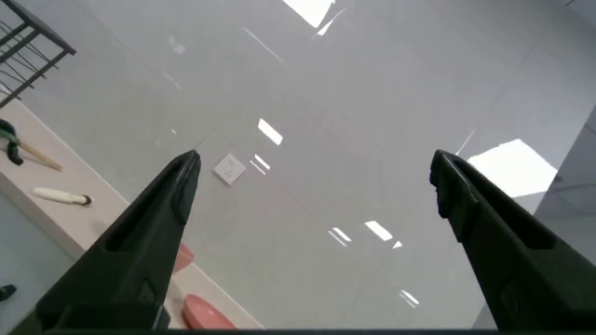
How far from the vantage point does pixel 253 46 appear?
118.5 cm

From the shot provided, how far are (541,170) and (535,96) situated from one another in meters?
0.31

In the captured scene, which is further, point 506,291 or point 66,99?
point 66,99

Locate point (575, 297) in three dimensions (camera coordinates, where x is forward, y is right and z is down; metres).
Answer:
(0.062, 0.059, 0.027)

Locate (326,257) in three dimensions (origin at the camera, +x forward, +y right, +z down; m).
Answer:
(1.068, 0.114, 0.315)

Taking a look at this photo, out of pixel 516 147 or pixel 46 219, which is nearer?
pixel 46 219

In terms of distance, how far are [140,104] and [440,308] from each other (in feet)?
4.34

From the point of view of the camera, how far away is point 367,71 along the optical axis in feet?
3.88

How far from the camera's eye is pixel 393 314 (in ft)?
3.46

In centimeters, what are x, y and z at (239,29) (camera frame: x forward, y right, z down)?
(117.8, -21.2, -54.7)

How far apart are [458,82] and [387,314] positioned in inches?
36.57

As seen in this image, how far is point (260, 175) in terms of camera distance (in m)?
1.10

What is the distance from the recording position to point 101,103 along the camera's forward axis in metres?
1.08

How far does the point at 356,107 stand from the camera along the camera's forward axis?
3.892ft

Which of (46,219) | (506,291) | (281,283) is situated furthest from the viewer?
(281,283)

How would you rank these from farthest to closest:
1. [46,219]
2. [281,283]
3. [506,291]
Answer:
[281,283]
[46,219]
[506,291]

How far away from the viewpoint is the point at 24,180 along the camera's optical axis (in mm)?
472

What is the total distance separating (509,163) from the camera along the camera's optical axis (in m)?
1.15

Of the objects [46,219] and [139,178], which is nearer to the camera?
[46,219]

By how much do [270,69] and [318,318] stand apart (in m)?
0.93

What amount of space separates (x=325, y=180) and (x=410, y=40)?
66.0cm

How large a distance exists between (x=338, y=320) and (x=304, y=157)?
581mm

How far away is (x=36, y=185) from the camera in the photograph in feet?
1.63
